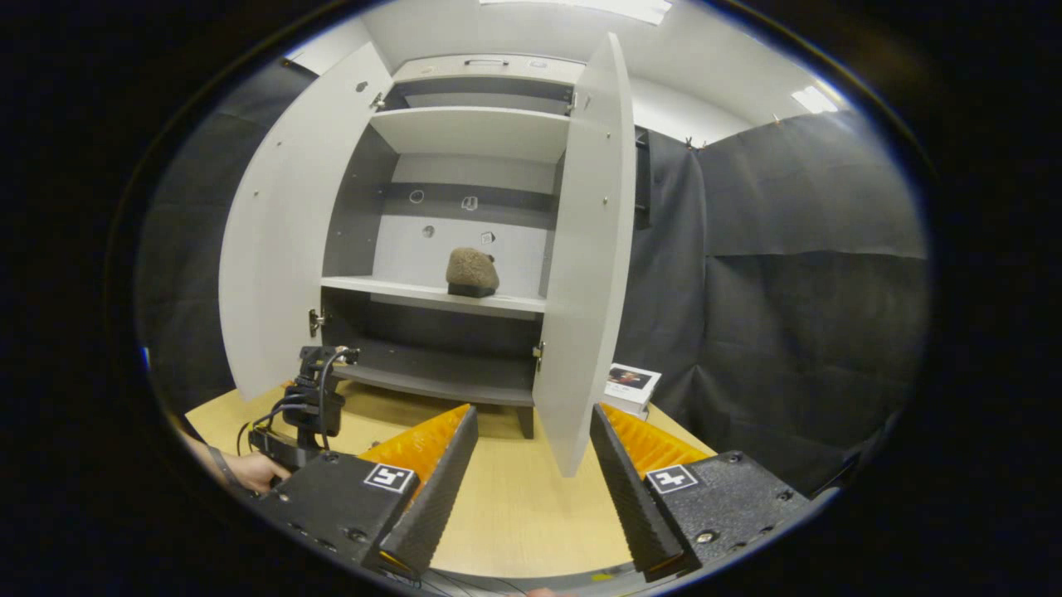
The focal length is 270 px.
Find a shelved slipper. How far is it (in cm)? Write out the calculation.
Position in the image: (472, 273)
Edge pixels: (445, 273), (496, 273)
Span in the image = 496 - 445 = 51 px
True span: about 8.3 cm
Depth = focal length * true span / span in the image = 270 * 8.3 / 51 = 43.9 cm
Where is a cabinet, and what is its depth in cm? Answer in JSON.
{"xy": [465, 132], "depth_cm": 50.5}
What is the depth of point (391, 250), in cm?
66.6
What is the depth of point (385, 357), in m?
0.529
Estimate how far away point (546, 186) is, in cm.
68.8
